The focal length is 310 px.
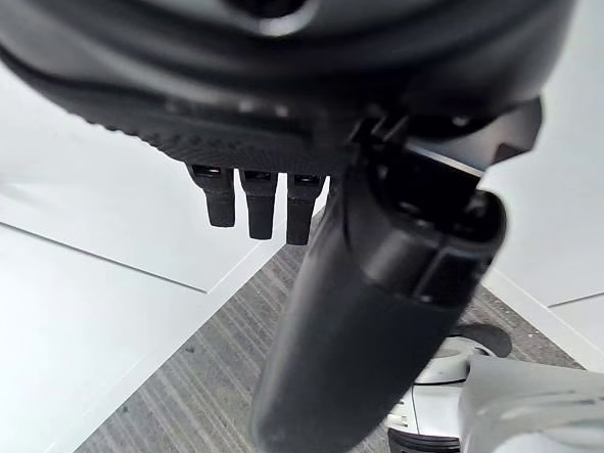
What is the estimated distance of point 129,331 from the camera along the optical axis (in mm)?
569

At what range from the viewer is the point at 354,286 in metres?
0.060

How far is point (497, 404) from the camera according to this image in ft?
0.464

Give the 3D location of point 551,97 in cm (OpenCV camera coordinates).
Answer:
(19.8, -10.2, 24.9)

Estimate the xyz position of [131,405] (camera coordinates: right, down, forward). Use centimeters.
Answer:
(-38.2, 40.1, 68.7)

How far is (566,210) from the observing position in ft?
1.082

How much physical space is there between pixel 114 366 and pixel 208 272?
0.265 metres

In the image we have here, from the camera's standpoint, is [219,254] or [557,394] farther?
[219,254]

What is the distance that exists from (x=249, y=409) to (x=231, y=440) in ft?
0.223

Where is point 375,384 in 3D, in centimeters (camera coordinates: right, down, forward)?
(1.8, 3.9, 7.5)

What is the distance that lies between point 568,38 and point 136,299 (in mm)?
607

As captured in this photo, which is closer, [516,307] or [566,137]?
[566,137]

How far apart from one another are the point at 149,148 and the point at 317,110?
372 millimetres

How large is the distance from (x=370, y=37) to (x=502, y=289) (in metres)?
0.695

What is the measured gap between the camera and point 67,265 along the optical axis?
39.0cm

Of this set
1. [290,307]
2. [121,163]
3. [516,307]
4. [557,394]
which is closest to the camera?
[290,307]

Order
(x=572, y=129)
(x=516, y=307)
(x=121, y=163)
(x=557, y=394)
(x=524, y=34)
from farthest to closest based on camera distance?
(x=516, y=307)
(x=121, y=163)
(x=572, y=129)
(x=557, y=394)
(x=524, y=34)

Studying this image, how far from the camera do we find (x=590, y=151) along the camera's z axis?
0.845ft

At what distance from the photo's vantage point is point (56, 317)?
16.91 inches

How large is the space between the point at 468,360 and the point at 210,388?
592mm

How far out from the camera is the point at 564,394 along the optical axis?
0.125 meters

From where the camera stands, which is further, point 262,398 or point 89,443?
point 89,443

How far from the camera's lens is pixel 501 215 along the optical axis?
0.058m
